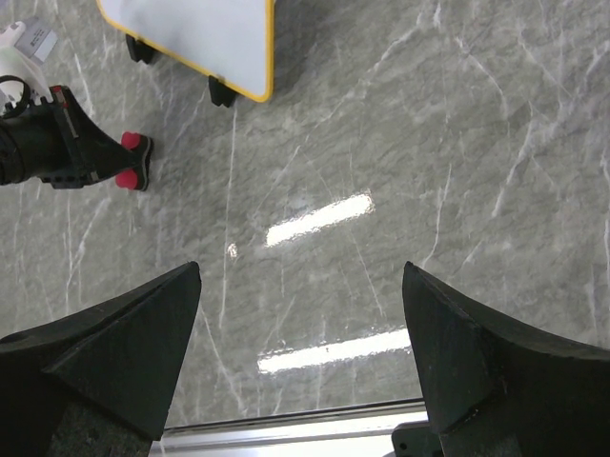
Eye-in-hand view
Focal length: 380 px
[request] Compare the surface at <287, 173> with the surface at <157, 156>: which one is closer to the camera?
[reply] The surface at <287, 173>.
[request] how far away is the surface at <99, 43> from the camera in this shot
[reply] 517 mm.
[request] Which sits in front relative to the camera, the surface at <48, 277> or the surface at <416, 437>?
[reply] The surface at <416, 437>.
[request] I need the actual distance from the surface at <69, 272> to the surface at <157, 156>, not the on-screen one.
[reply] 238 mm.
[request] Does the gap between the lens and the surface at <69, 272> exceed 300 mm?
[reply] Yes.
